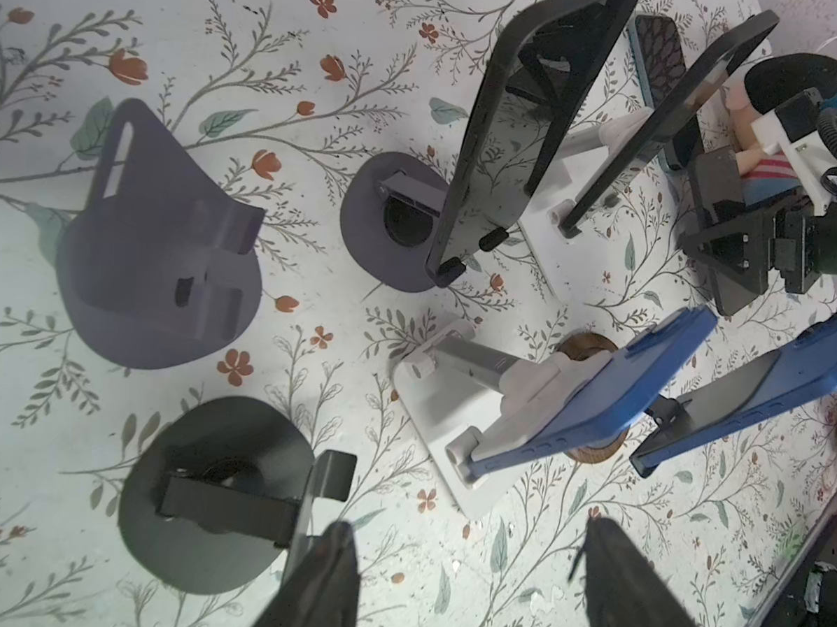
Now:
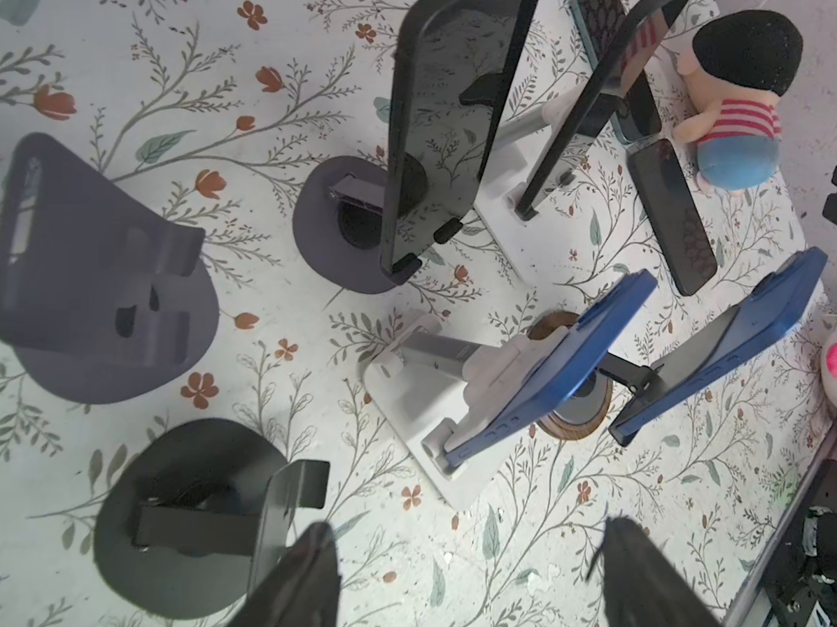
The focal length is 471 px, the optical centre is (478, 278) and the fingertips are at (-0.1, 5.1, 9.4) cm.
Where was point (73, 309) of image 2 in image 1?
[136, 273]
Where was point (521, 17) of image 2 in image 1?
[605, 38]
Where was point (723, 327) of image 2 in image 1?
[762, 371]
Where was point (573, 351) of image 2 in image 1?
[631, 381]
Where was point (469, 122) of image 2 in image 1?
[519, 133]
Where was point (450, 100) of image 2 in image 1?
[519, 111]
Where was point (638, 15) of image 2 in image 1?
[720, 49]
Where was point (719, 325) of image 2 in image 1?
[757, 368]
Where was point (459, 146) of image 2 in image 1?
[503, 154]
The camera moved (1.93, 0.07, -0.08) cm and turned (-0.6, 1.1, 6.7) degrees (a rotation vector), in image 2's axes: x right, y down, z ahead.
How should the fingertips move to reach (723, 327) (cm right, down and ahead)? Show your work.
In image 1: (762, 371)
Lens distortion: small
Corrected for the turn = (762, 371) rotated by (0.6, -1.1, -6.7) degrees = (758, 332)
Disparity in x = 758 - 723 = 35 px
Pixels from centre = 758 - 478 = 280 px
Depth = (focal length * move right - pixels from centre * move ahead) / disparity = (471 * 1.93 - 280 * (-0.08)) / 35 = (909.03 - (-22.4)) / 35 = 931.43 / 35 = 26.6 cm
Right of the camera ~ 14.0 cm
Down from the camera ~ 2.6 cm
From the fingertips = (right, down, depth) - fingertips = (14.0, 2.6, 26.6) - (-0.1, 5.1, 9.4) = (14.1, -2.5, 17.2) cm
Between the fingers? no
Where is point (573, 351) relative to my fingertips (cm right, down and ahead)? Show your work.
In image 1: (631, 381)
Lens distortion: small
Corrected for the turn = (631, 381) rotated by (0.6, -1.1, -6.7) degrees = (631, 357)
Disparity in x = 631 - 573 = 58 px
Pixels from centre = 631 - 478 = 153 px
Depth = (focal length * move right - pixels from centre * move ahead) / disparity = (471 * 1.93 - 153 * (-0.08)) / 58 = (909.03 - (-12.24)) / 58 = 921.27 / 58 = 15.9 cm
Right of the camera ~ 3.2 cm
Down from the camera ~ 2.3 cm
From the fingertips = (right, down, depth) - fingertips = (3.2, 2.3, 15.9) - (-0.1, 5.1, 9.4) = (3.3, -2.8, 6.5) cm
Between the fingers? no
